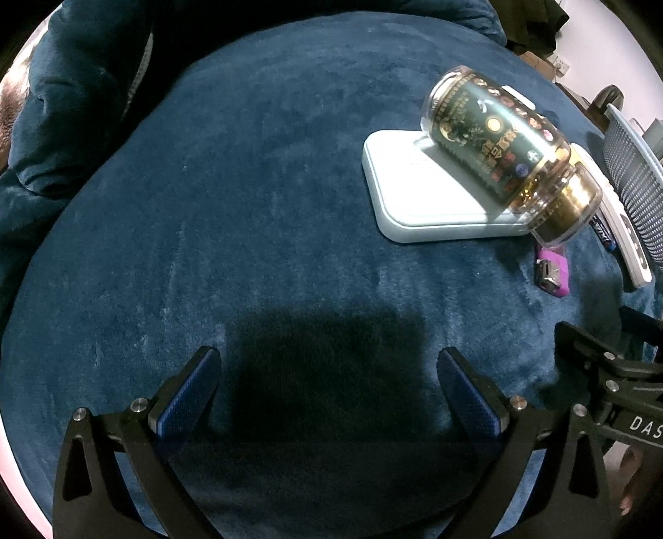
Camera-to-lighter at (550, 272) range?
3.9 inches
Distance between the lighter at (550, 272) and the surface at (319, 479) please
5.8 inches
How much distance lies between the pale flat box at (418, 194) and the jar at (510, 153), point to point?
1.8 inches
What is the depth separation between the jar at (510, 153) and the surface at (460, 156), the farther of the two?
0.8 inches
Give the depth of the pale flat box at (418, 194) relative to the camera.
4.1 inches
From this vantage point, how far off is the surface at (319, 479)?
2.9 inches
